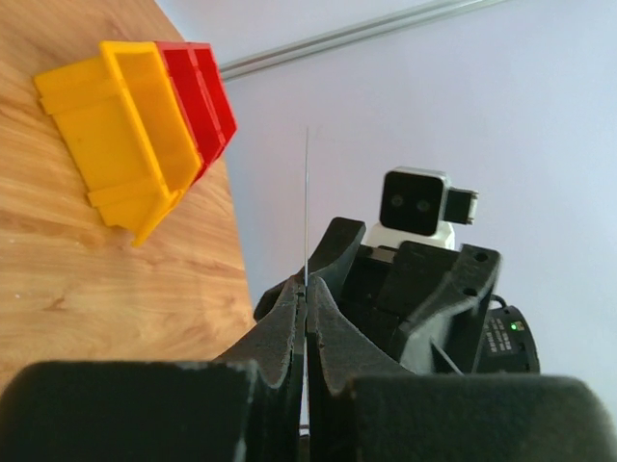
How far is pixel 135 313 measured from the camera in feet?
1.39

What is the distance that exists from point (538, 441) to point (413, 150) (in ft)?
2.88

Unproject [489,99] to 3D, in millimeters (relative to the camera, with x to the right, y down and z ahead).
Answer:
(373, -272, 857)

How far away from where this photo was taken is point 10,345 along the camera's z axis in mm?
275

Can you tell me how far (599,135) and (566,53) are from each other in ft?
0.61

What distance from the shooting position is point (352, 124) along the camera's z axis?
0.90 meters

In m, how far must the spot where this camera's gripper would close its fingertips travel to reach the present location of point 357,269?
0.13

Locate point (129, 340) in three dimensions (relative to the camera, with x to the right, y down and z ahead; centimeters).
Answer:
(-17.5, 10.7, 40.4)

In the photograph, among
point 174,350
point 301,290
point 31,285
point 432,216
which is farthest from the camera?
point 174,350

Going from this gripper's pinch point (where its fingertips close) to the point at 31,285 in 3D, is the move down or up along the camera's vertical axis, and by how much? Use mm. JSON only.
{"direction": "down", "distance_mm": 21}

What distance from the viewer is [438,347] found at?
18.2cm

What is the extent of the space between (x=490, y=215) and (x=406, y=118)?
262 millimetres

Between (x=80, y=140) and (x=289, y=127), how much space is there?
1.922 ft

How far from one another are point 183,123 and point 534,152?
68.9 cm

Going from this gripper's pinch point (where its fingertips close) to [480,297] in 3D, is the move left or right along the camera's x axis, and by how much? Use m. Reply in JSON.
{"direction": "right", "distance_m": 0.089}

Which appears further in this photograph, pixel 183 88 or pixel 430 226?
pixel 183 88

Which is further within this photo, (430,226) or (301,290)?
(430,226)

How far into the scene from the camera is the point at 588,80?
0.83m

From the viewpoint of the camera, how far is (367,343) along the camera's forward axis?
0.291 feet

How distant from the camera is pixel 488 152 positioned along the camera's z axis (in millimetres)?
839

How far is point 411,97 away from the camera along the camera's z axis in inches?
34.81

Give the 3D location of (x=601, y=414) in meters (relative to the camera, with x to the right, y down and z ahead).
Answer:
(0.022, 0.014, 0.031)

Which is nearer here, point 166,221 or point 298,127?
point 166,221

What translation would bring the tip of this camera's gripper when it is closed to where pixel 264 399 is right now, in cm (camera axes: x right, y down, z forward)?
(-0.3, -0.3, -10.9)

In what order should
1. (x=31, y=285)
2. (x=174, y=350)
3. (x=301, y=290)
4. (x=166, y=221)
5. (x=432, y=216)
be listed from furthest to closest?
(x=166, y=221), (x=174, y=350), (x=31, y=285), (x=432, y=216), (x=301, y=290)

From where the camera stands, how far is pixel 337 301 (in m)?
0.25

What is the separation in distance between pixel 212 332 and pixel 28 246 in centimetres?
33.0
